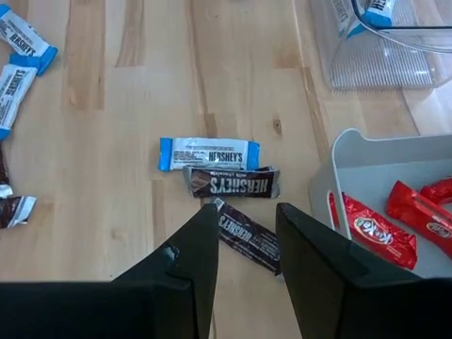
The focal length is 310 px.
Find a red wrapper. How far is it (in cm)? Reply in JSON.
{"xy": [439, 226], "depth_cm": 25.4}
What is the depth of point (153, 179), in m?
0.286
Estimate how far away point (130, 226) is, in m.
0.271
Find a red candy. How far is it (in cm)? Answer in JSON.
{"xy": [382, 236], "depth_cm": 25.6}
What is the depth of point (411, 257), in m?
0.255
